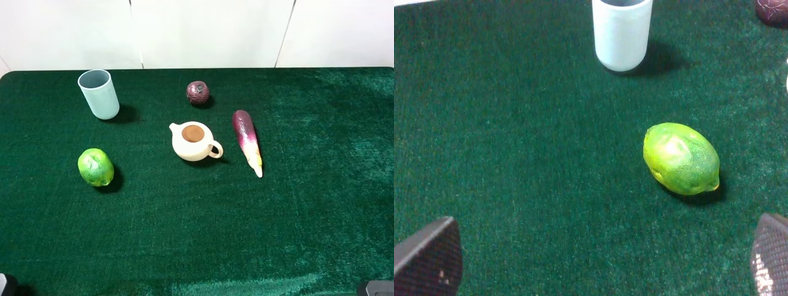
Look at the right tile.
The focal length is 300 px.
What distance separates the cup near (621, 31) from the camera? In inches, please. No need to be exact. 15 in.
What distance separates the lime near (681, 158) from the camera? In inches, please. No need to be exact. 12 in.
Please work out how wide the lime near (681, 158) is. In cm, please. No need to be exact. About 8 cm.
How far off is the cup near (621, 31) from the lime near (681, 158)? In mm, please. My estimate is 183 mm.
